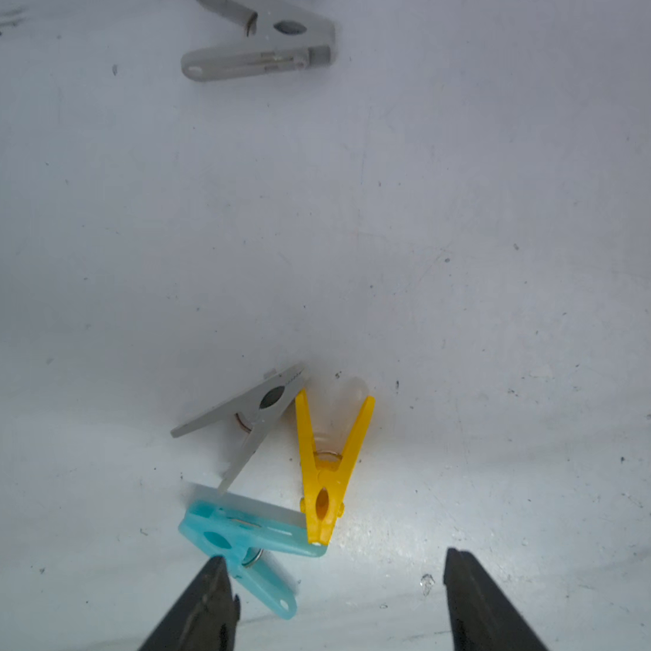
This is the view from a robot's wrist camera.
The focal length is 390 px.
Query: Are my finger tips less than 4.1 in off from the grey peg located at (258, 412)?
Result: Yes.
